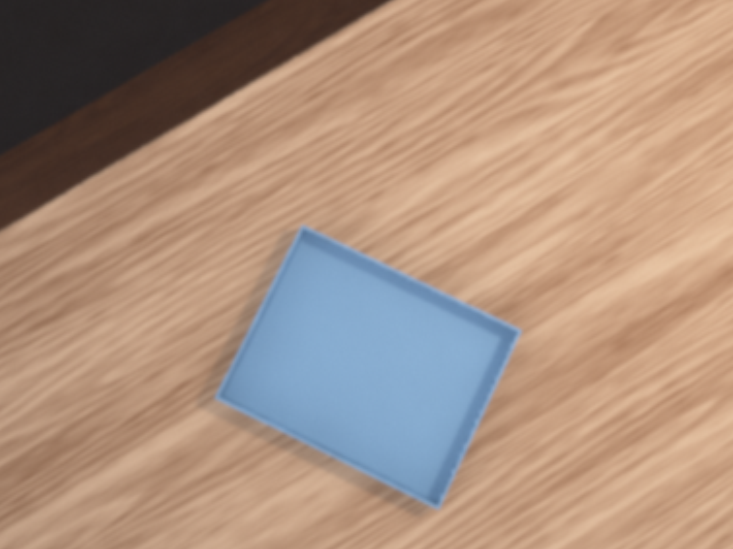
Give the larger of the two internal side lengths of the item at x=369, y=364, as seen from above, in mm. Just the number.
135
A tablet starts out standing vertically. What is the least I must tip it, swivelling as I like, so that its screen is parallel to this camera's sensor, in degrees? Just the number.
84
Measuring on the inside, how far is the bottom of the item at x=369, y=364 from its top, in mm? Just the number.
13
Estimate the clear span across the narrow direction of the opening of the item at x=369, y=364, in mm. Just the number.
105
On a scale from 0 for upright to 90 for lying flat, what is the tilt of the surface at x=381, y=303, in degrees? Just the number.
90
